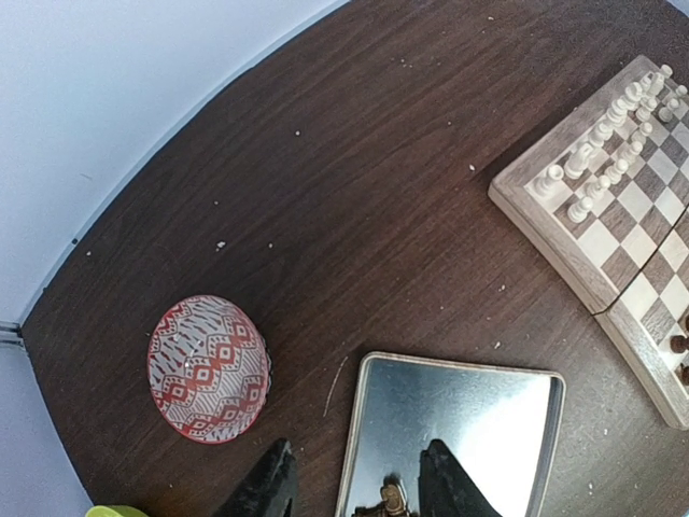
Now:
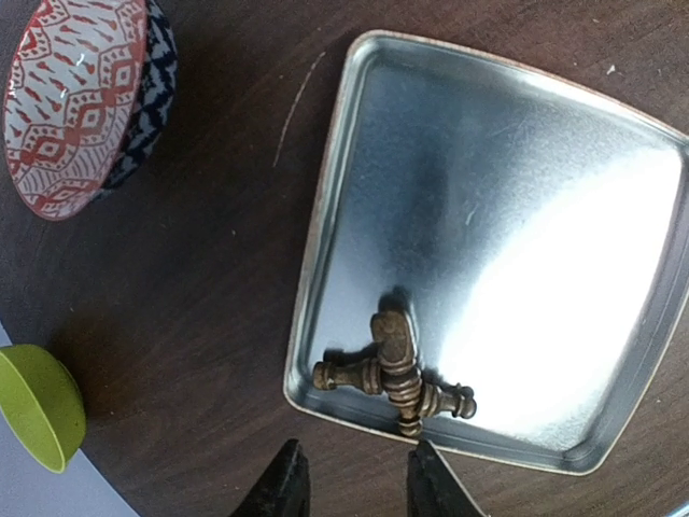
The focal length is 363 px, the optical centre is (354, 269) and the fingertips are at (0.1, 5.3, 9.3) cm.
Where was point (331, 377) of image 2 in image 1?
out of view
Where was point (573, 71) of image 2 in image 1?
[475, 352]
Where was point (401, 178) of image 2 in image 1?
[389, 421]
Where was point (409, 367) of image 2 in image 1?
[402, 511]
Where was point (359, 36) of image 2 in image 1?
[365, 354]
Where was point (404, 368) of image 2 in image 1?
[399, 512]
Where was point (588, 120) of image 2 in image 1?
[484, 377]
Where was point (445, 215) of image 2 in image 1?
[413, 437]
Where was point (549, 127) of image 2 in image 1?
[462, 386]
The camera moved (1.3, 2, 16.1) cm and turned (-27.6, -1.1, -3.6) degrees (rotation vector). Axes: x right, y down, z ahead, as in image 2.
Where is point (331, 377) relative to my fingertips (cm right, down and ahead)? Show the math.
In image 1: out of view, so can't triangulate
Estimated depth ≈ 15.7 cm
Right of the camera = (x − centre x) × depth / focal length = (331 − 354) × 15.7 / 363 = -1.0 cm
Down from the camera = (y − centre y) × depth / focal length = (377 − 269) × 15.7 / 363 = 4.7 cm
Offset = (right, down, depth) − fingertips = (-1.0, 4.7, 15.7) − (0.1, 5.3, 9.3) = (-1.1, -0.6, 6.4) cm
Would closing now pinch that exact spot? no
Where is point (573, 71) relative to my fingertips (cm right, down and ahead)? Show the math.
In image 1: (475, 352)
Lens distortion: too large to triangulate
Estimated depth ≈ 11.7 cm
Right of the camera ≈ 9.1 cm
Down from the camera ≈ -8.2 cm
Offset = (right, down, depth) − fingertips = (9.1, -8.2, 11.7) − (0.1, 5.3, 9.3) = (9.0, -13.5, 2.4) cm
Would closing now pinch that exact spot? no
